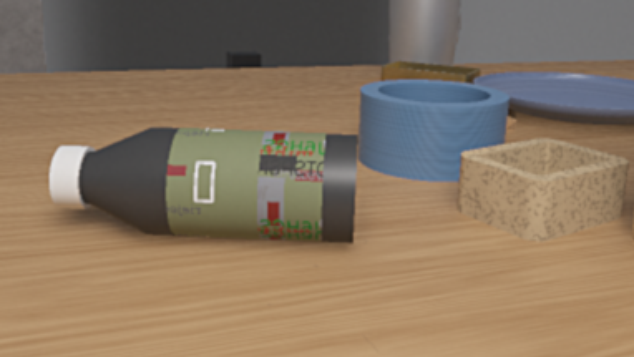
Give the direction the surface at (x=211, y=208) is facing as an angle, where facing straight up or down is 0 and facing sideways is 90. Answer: 81 deg
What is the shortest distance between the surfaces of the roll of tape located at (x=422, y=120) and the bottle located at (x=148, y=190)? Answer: 0.085 meters
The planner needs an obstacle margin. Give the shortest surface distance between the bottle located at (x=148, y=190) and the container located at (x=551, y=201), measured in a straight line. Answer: 0.062 meters
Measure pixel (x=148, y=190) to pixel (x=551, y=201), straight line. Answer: 0.194 meters
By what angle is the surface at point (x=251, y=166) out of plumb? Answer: 36 deg
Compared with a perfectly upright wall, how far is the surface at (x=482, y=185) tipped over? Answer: 0 deg
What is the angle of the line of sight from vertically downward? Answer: 73 deg
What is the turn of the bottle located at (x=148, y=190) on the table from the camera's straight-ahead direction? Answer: 87 deg
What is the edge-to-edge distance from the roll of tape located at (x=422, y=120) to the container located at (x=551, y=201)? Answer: 0.029 meters
